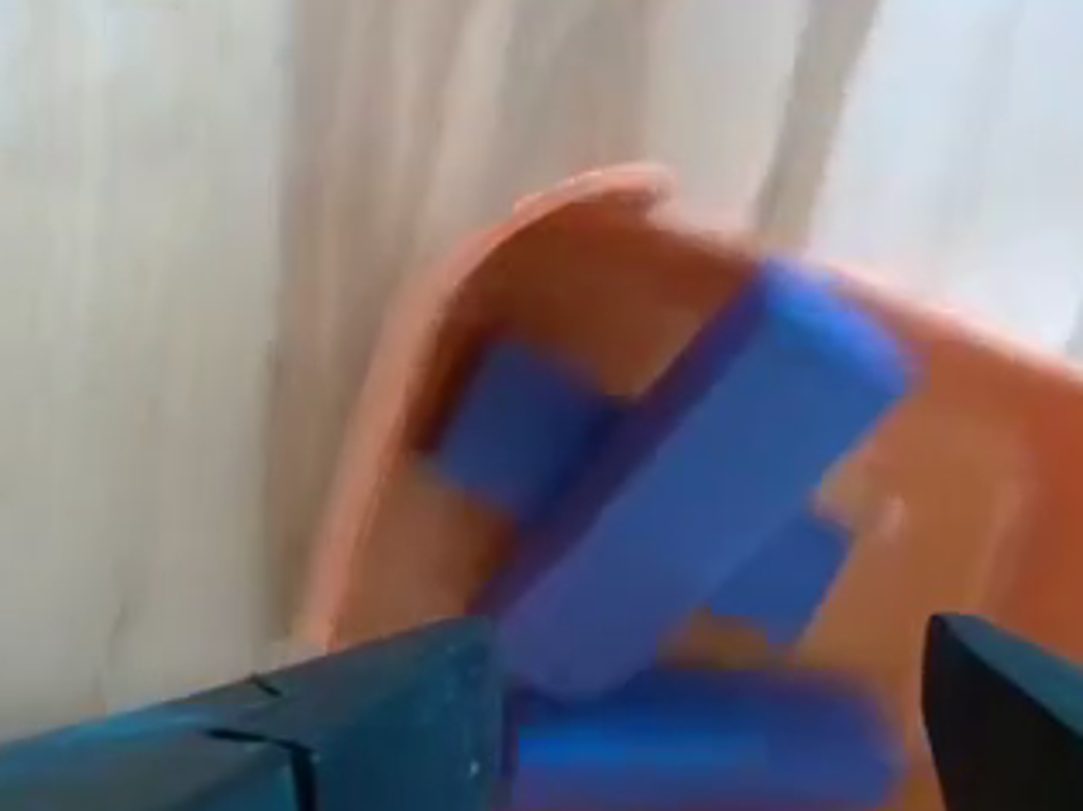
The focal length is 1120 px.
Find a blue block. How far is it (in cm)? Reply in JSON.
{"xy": [782, 383], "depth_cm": 15.9}
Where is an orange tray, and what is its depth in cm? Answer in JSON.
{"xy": [1057, 500], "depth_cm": 20.8}
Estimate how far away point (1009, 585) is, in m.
0.21
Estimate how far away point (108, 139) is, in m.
0.16
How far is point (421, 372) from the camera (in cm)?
17.3
